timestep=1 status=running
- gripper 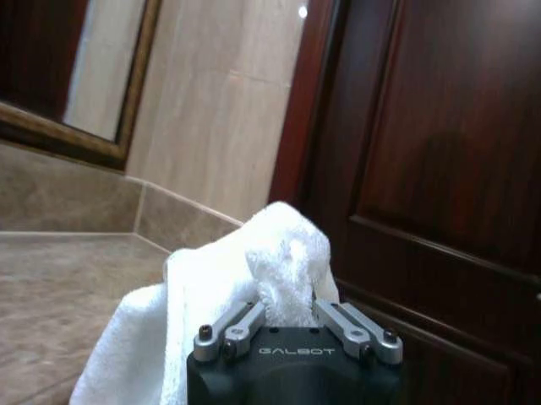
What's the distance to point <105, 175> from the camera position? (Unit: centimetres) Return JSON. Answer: {"result_cm": 65}
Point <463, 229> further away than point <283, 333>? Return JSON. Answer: {"result": true}
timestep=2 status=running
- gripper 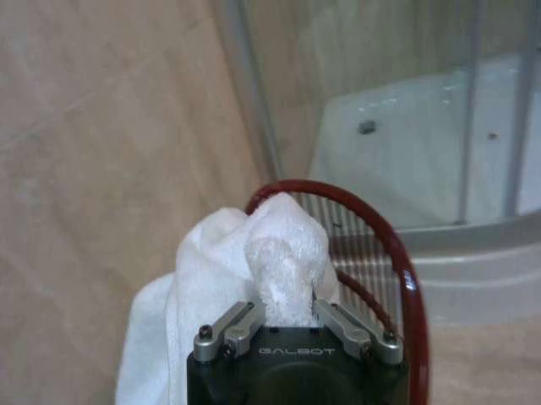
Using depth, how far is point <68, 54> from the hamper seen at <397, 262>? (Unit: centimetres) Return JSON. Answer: {"result_cm": 34}
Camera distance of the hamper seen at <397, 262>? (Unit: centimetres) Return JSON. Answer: {"result_cm": 28}
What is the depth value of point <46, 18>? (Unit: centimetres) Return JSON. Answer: {"result_cm": 22}
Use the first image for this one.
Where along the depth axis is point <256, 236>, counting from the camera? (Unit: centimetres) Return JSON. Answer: {"result_cm": 20}
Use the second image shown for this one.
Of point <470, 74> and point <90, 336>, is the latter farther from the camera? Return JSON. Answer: {"result": false}
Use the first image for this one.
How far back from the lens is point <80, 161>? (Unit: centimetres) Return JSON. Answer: {"result_cm": 59}
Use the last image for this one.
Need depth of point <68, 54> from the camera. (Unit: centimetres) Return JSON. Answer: {"result_cm": 23}
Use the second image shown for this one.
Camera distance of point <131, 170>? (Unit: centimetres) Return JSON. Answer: {"result_cm": 28}
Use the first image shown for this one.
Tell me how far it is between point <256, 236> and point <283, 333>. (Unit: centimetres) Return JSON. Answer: {"result_cm": 6}
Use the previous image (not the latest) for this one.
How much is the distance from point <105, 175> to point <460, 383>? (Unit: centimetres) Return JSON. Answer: {"result_cm": 91}
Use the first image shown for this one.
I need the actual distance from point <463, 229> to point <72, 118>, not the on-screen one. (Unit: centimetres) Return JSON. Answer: {"result_cm": 113}
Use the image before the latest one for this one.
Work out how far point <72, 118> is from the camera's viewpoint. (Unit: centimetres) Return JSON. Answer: {"result_cm": 85}
